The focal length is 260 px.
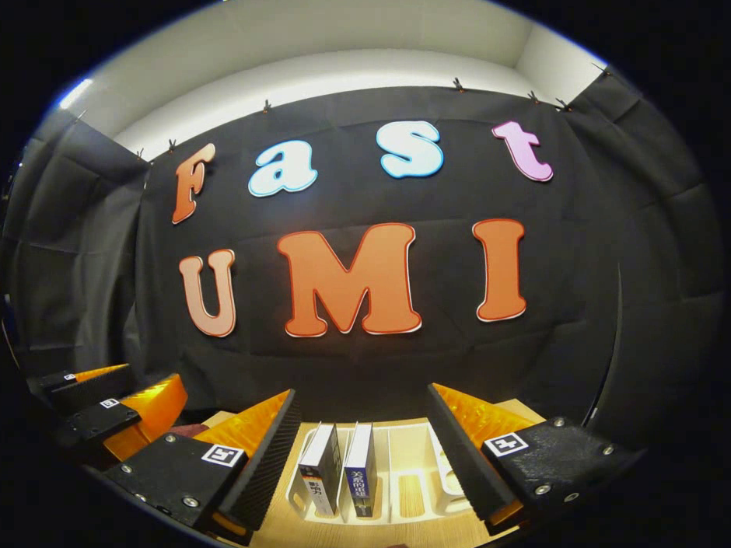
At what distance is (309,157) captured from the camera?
66.4 cm

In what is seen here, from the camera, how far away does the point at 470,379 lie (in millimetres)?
617

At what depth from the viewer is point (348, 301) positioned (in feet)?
2.02

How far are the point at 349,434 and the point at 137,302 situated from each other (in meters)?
0.91

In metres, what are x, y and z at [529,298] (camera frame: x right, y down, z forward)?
(0.457, 0.071, 0.582)

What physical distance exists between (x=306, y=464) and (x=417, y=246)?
567 mm

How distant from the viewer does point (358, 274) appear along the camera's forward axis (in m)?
0.61

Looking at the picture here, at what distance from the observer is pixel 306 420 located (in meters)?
0.67

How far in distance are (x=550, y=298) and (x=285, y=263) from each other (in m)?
0.76

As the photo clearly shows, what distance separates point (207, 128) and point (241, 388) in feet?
4.01

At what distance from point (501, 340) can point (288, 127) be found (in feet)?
3.29

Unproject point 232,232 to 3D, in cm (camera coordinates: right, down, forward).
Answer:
(-39.8, -14.7, 66.4)

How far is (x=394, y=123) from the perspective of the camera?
65.1 centimetres

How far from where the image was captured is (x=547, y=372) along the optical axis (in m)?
0.60

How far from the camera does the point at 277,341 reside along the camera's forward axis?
0.64m

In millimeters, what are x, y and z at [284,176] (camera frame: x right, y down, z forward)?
(-238, -331, 664)

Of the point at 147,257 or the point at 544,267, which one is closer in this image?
the point at 544,267

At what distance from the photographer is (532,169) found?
586 millimetres

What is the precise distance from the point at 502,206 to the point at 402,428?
66.4cm
